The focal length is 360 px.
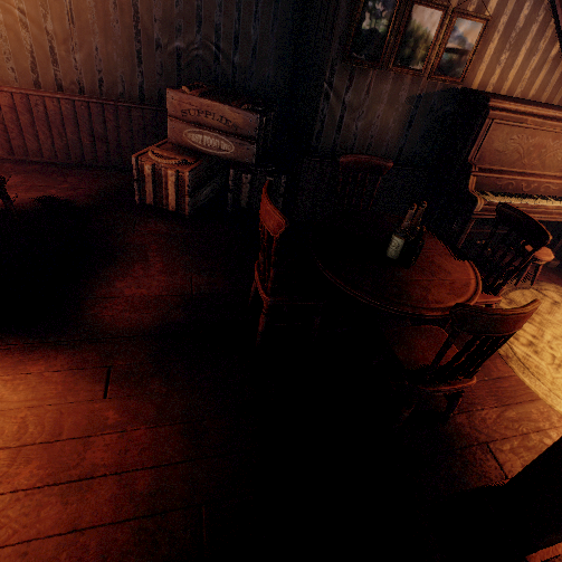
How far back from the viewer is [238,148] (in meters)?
4.03

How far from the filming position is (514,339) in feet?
11.3

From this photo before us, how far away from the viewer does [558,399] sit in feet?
9.58

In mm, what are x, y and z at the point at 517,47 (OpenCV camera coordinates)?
(2708, -2667, 3782)

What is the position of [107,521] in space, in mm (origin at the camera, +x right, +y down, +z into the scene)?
(-866, 1213, 1933)

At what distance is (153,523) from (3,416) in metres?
1.13

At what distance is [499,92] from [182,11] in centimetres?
387

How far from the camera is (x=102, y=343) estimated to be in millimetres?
2763

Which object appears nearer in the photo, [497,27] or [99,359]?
[99,359]

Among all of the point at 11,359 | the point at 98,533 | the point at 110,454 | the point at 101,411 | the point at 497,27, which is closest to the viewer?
the point at 98,533

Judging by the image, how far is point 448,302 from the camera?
2.43m

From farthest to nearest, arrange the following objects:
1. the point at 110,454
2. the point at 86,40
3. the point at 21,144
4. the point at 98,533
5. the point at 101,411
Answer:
the point at 21,144
the point at 86,40
the point at 101,411
the point at 110,454
the point at 98,533

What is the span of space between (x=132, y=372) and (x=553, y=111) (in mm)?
5000

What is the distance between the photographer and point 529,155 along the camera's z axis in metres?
4.09

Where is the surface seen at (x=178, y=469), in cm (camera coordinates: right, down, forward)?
(-58, 108, 216)

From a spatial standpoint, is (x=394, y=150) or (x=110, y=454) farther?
(x=394, y=150)

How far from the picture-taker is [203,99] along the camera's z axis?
12.6 feet

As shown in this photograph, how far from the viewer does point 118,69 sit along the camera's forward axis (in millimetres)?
4342

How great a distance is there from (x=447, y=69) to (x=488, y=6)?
0.66m

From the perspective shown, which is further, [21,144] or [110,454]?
[21,144]

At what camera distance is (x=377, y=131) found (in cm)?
412

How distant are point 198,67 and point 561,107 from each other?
455cm

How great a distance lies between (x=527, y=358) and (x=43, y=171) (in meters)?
5.84
